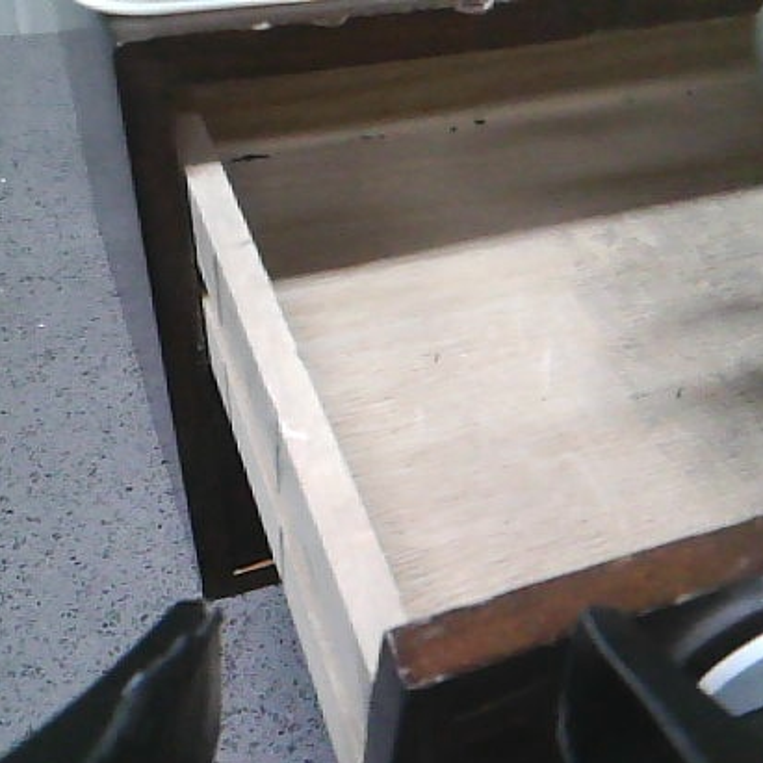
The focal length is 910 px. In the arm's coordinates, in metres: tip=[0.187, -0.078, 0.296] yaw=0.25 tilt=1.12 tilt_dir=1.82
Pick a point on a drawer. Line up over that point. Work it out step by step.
Drawer: pixel (548, 390)
Spot straight below the gripper: (393, 711)
Gap right in the picture ≈ 0.046 m
Gap up in the picture ≈ 0.127 m
Picture right, in the arm's axes = (cos(yaw), sin(yaw)) = (cos(0.25), sin(0.25)) = (0.969, 0.247)
Picture up, in the arm's axes = (-sin(yaw), cos(yaw)) = (-0.247, 0.969)
Move = gap right · picture right + gap up · picture up = 0.046 · (0.969, 0.247) + 0.127 · (-0.247, 0.969) = (0.013, 0.134) m
Goal = tip + move = (0.187, -0.078) + (0.013, 0.134) = (0.200, 0.056) m
Length of the move = √(0.013² + 0.134²) = 0.135 m
Lined up before moving (within 0.02 m)? 0.135 ≥ 0.02, so no
